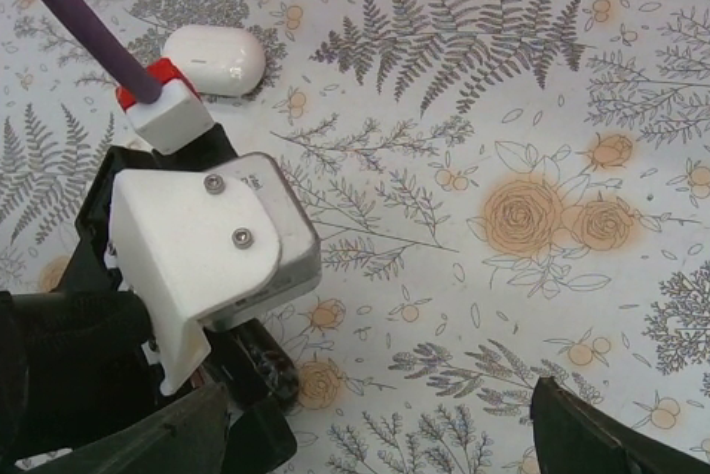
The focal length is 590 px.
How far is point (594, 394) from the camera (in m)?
0.284
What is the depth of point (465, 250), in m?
0.311
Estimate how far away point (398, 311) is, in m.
0.315
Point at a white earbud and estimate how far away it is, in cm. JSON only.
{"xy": [222, 58], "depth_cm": 34.1}
